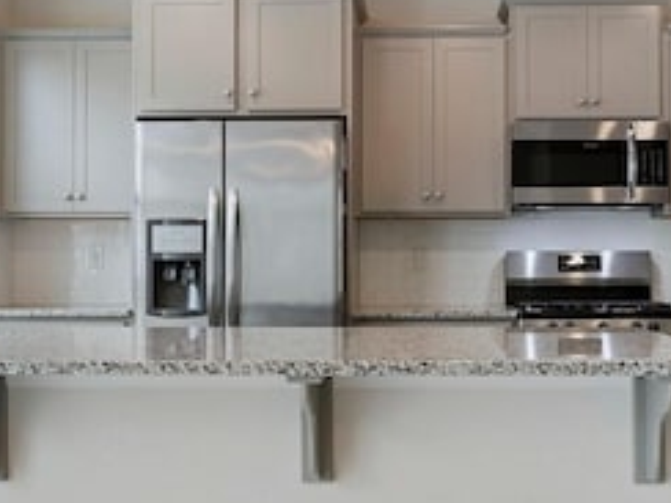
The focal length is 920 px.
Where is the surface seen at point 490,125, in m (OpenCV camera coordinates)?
(0.77, -0.62, 4.44)

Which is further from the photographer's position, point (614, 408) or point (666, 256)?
point (666, 256)

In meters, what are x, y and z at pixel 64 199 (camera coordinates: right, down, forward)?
(-1.33, -0.26, 4.67)

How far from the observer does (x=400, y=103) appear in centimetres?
448

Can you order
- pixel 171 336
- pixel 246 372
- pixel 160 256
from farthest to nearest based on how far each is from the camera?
pixel 160 256, pixel 171 336, pixel 246 372

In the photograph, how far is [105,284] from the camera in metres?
4.90

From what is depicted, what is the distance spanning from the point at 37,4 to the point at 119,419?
11.0 ft

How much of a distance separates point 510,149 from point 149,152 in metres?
1.70

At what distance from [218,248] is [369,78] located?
1155 mm

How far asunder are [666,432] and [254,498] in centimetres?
97

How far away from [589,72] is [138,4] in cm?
216

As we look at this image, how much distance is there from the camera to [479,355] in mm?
1908

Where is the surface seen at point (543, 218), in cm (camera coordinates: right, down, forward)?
(108, -17, 466)

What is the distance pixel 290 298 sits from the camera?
407cm

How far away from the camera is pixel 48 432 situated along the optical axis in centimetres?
222

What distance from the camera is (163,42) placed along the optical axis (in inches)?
168

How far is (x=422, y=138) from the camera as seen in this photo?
4470 millimetres

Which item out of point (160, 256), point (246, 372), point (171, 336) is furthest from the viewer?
point (160, 256)

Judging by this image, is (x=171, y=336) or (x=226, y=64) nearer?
(x=171, y=336)

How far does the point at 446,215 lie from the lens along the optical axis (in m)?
4.53

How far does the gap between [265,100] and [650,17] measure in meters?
1.90

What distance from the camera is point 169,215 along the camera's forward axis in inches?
163

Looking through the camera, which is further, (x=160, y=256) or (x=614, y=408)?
(x=160, y=256)
